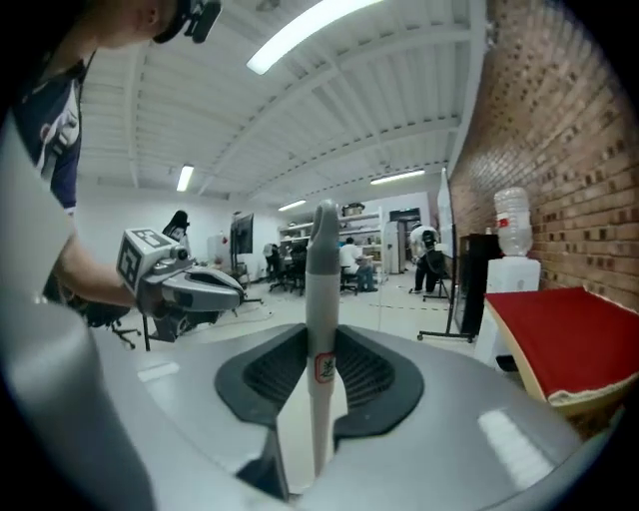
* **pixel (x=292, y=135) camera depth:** 2.10 meters.
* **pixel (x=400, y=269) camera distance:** 4.58 meters.
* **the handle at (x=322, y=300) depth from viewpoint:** 0.09 meters.
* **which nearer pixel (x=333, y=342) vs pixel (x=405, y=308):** Pixel (x=333, y=342).
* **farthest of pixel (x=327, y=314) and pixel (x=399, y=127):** Pixel (x=399, y=127).
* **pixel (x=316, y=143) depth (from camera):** 2.38 meters.
